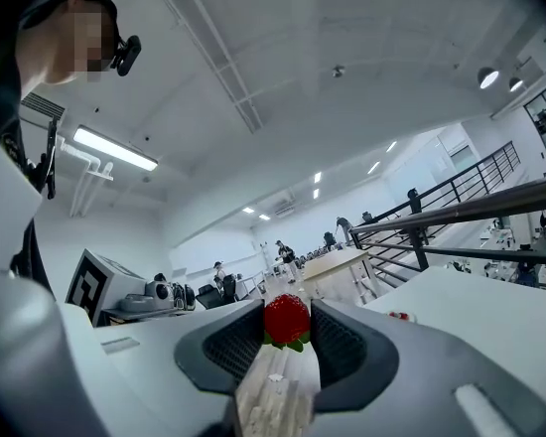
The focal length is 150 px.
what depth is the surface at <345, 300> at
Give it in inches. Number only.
79.6
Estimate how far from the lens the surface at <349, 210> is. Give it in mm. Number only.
5021
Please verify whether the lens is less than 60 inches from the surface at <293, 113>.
No
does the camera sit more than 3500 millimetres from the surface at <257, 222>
Yes
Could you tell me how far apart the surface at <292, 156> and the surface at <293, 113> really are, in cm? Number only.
91.0
